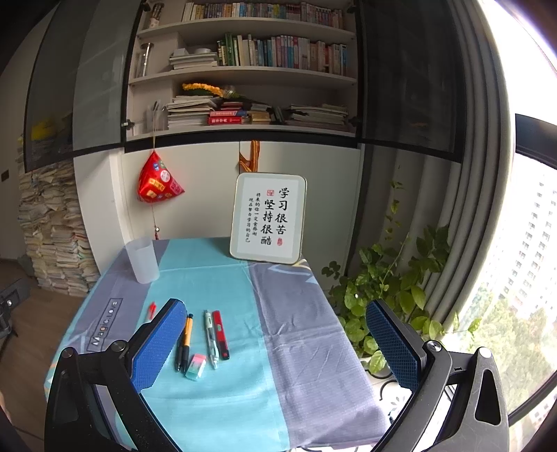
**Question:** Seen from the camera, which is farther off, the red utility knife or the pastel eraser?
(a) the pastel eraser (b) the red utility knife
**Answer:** b

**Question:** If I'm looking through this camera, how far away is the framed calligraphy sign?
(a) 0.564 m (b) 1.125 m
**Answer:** a

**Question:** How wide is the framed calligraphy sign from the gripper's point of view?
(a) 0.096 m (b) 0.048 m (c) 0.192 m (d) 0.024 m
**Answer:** c

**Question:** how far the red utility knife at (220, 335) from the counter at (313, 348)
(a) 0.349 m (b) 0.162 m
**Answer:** b

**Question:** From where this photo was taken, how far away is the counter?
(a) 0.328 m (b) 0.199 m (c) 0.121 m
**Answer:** a

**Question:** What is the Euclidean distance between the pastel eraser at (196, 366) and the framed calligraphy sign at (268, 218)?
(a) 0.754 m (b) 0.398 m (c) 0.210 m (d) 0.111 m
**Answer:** b

